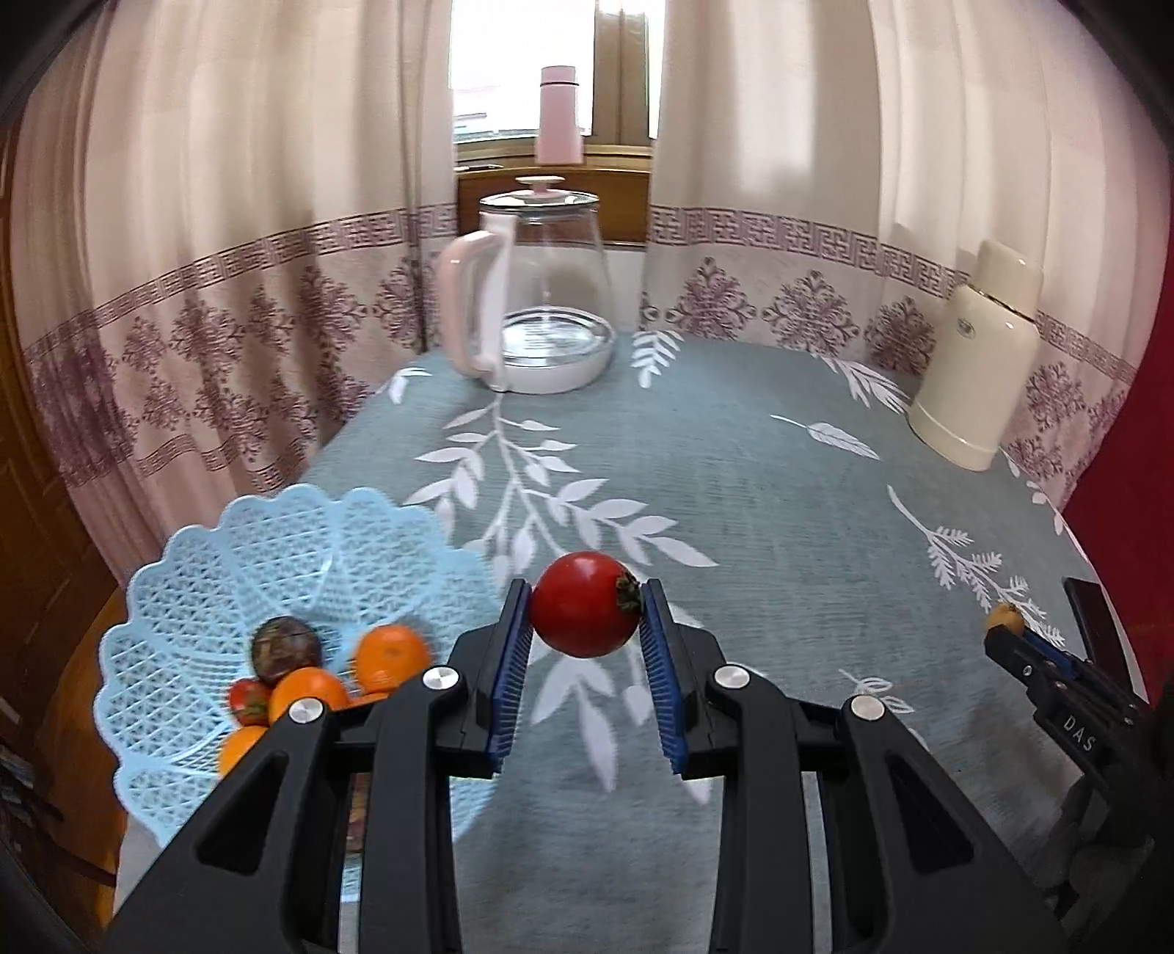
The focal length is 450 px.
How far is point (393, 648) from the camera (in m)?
0.182
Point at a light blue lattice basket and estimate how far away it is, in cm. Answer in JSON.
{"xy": [352, 564], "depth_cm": 23.2}
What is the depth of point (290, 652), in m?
0.175
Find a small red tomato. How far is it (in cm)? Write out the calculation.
Location: (585, 604)
Opposite edges: (538, 581), (634, 629)
Size in pixels = √((634 - 538)² + (629 - 581)²) = 107 px
Physical size ≈ 2.8 cm
Depth = focal length × physical size / size in pixels = 450 × 2.8 / 107 = 11.8 cm
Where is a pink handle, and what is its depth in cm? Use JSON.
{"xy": [470, 246], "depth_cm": 32.7}
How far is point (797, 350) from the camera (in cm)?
54.4
